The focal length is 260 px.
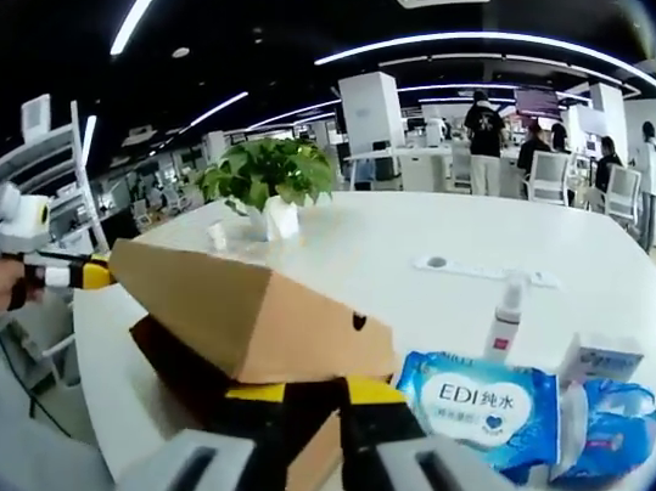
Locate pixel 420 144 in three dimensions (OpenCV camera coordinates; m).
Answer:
(1.886, -2.068, 4.686)

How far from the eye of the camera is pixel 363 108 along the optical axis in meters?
5.100

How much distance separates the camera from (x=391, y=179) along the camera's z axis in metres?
4.723

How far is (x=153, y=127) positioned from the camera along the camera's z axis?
4586 mm

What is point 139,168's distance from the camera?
16.731 ft

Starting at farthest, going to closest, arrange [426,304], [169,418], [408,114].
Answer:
[408,114], [426,304], [169,418]

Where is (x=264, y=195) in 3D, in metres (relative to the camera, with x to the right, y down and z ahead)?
(-0.145, -0.118, 0.572)

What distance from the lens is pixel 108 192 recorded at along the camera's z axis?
445.5 cm

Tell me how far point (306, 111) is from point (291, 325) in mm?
6730

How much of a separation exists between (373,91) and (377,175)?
6.850 feet

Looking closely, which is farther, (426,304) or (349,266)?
(349,266)

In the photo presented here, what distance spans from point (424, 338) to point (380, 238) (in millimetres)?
348

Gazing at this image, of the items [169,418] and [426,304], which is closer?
[169,418]

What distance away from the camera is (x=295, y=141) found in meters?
0.653

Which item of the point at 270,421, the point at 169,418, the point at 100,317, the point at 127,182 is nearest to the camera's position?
the point at 270,421

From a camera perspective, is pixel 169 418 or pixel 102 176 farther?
pixel 102 176

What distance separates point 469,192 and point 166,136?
6.888 metres

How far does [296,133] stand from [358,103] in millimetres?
1777

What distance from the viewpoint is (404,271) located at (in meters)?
0.462

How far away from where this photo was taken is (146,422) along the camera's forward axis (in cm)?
20.2

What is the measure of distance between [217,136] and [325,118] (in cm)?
278.8

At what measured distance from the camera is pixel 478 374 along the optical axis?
0.193 m

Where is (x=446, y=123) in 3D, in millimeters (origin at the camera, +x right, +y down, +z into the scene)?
(2863, -2961, 5217)
